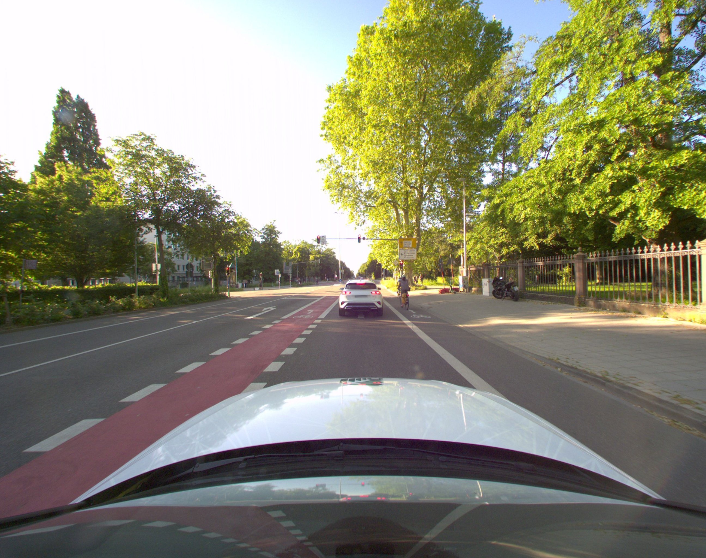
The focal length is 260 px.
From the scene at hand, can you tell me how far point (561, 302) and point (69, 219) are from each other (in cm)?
3018

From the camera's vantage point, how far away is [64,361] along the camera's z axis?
5.25 m

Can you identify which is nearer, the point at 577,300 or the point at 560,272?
the point at 577,300

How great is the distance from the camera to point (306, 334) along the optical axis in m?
7.33

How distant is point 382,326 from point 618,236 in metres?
8.09

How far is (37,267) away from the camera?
14.8 metres

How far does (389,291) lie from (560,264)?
60.6 feet

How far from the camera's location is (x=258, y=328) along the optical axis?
8.36m

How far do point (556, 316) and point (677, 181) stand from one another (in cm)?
486

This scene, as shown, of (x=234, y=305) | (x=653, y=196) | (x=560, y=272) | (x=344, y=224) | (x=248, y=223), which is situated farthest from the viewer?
(x=344, y=224)

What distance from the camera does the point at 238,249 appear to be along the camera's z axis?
915 inches

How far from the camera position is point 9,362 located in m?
5.34

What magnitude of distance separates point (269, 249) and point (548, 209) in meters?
63.7

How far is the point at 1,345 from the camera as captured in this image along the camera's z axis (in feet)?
23.9

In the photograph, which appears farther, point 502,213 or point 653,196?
point 502,213

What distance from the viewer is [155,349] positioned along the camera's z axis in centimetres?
595

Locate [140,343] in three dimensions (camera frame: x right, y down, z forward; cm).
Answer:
(-541, 163, 656)

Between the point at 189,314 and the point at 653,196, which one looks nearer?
the point at 653,196

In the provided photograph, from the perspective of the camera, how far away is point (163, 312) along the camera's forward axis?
14.7 m

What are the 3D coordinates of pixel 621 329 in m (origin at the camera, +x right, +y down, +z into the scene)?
(6.36, 1.24, 6.38)

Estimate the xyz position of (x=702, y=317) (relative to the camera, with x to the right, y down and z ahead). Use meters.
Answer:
(8.28, 0.96, 6.35)

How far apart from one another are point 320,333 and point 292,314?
167 inches

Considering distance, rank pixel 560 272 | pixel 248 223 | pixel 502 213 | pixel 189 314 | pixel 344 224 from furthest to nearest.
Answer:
pixel 344 224 → pixel 248 223 → pixel 502 213 → pixel 189 314 → pixel 560 272
